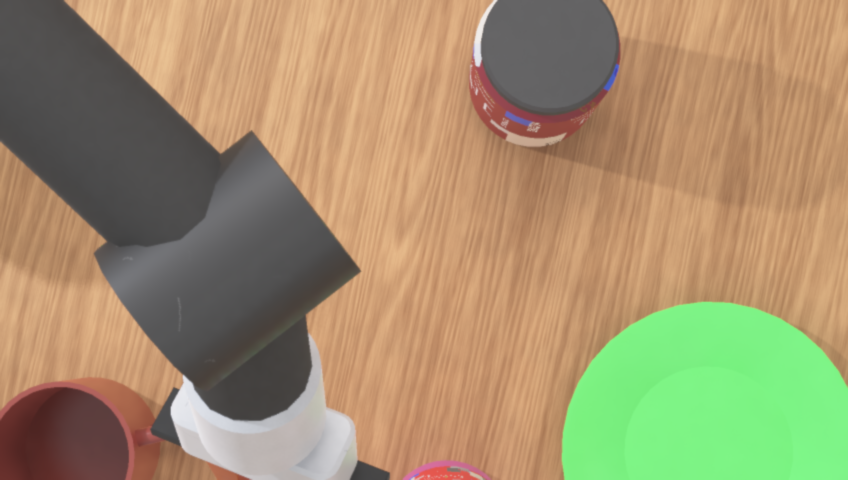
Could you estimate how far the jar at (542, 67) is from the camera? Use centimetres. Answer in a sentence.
It's 78.8 centimeters away.

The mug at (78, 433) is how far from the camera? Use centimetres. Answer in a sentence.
It's roughly 89.9 centimeters from the lens.

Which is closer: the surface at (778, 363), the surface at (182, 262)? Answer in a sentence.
The surface at (182, 262) is closest.

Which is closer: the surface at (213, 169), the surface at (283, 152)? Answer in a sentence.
The surface at (213, 169) is closest.

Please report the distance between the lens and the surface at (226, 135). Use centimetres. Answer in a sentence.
That's 91.5 centimeters.

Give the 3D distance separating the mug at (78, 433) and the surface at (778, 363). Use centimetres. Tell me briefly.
Around 43.1 centimeters, point to point.

